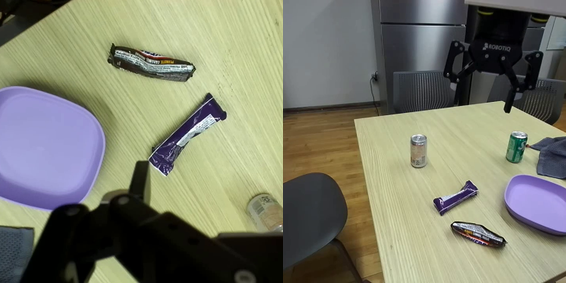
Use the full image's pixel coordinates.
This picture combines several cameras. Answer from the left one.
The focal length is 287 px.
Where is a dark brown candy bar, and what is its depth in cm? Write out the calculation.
Pixel: (151, 64)
Edge pixels: (109, 54), (192, 75)
Apparent size = sqrt((192 - 109)^2 + (75 - 54)^2) = 86 px
Physical size: about 12.2 cm
Depth = focal length * physical size / apparent size = 287 * 12.2 / 86 = 40.7 cm
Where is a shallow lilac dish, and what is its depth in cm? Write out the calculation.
Pixel: (37, 147)
Edge pixels: (18, 203), (54, 95)
Apparent size = sqrt((54 - 18)^2 + (203 - 95)^2) = 114 px
Physical size: about 18.1 cm
Depth = focal length * physical size / apparent size = 287 * 18.1 / 114 = 45.6 cm
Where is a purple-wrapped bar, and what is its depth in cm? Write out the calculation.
Pixel: (188, 134)
Edge pixels: (156, 168), (218, 104)
Apparent size = sqrt((218 - 156)^2 + (168 - 104)^2) = 89 px
Physical size: about 14.3 cm
Depth = focal length * physical size / apparent size = 287 * 14.3 / 89 = 46.1 cm
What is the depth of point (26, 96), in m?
0.430
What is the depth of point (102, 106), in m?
0.446
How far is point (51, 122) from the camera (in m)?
0.445
